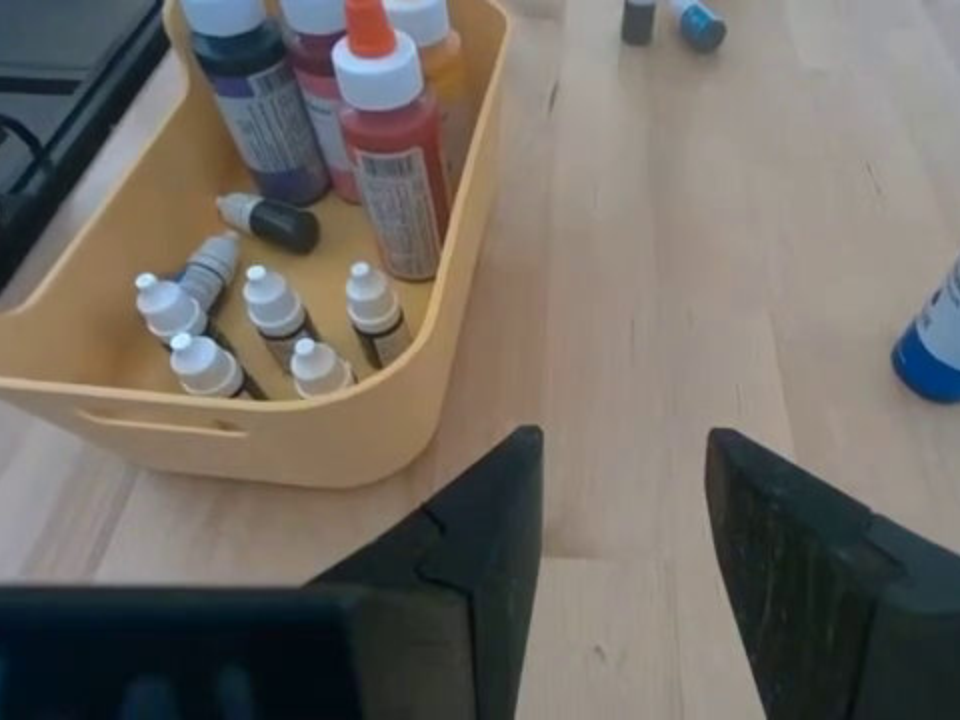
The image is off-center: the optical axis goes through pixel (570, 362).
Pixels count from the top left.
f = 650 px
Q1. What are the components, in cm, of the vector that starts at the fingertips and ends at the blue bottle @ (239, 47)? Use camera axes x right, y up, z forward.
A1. (-13.4, 13.4, 12.9)

